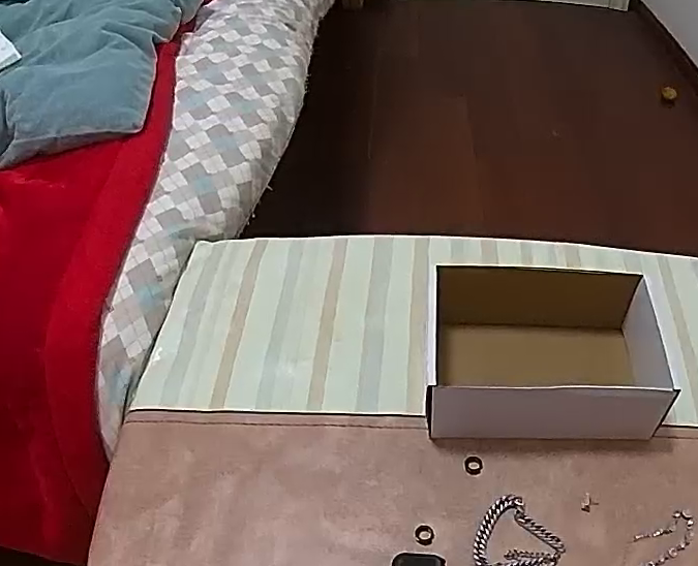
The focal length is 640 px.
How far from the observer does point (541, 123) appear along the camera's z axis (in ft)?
5.299

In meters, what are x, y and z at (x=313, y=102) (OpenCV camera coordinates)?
(-0.107, -0.519, 1.758)

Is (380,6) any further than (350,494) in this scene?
Yes

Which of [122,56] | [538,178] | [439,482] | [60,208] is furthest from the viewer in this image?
[538,178]

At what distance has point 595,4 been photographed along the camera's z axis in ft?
7.549

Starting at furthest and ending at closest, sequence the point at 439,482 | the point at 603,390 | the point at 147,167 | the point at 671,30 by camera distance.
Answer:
1. the point at 671,30
2. the point at 147,167
3. the point at 439,482
4. the point at 603,390

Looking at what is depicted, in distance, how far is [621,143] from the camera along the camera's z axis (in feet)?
5.084

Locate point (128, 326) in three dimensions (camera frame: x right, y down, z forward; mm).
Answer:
(-200, 31, 555)

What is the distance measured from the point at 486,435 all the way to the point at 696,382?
0.201 m

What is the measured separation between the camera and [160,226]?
644 mm

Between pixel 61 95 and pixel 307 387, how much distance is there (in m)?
0.543

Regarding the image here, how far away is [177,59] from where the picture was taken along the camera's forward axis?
912 mm

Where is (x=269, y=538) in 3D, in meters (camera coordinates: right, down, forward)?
(-0.060, 0.180, 0.427)

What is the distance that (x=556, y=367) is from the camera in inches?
20.02

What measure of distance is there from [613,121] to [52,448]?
62.67 inches

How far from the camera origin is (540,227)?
130.9 cm

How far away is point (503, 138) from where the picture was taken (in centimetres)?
156.2

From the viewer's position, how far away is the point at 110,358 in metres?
0.534

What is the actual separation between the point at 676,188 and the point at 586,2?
1304 mm

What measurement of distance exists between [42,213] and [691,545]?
70.4cm

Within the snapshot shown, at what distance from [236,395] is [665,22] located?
7.134ft

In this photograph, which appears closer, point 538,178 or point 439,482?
point 439,482
